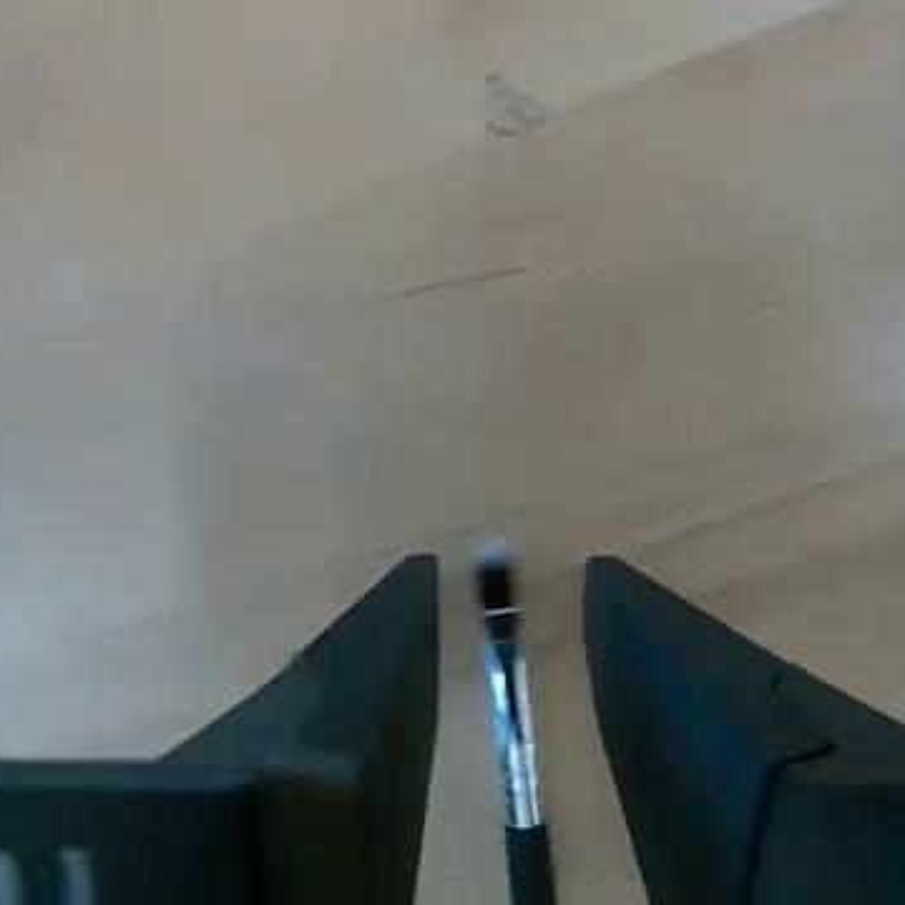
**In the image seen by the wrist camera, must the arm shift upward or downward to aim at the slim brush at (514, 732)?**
down

